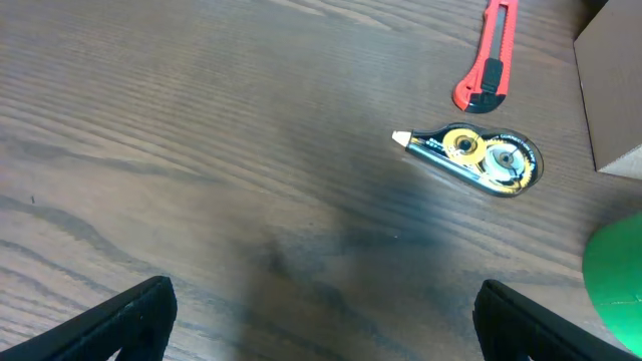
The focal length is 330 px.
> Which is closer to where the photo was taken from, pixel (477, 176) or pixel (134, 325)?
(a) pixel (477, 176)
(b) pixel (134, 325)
b
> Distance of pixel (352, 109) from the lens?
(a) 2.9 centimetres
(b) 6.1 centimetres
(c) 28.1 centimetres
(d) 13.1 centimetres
c
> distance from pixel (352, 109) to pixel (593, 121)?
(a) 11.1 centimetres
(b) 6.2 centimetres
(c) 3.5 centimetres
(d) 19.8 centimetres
d
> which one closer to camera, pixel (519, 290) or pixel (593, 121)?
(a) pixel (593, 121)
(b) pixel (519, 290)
b
